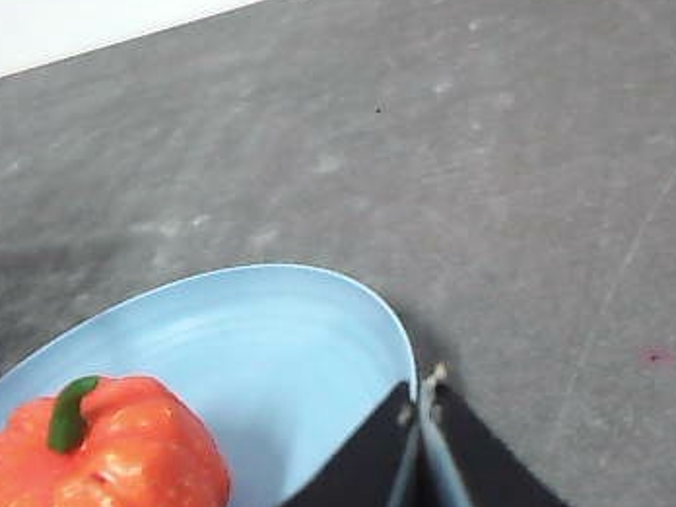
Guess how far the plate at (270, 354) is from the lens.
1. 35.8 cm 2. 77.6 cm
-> 1.
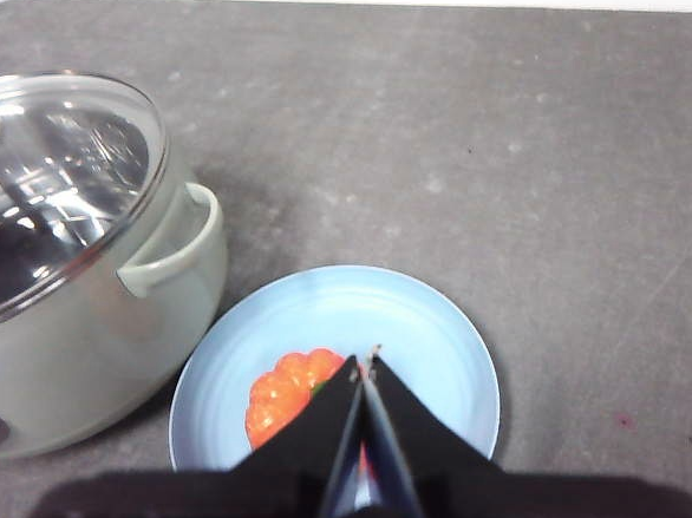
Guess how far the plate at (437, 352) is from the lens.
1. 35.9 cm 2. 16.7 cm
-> 1.
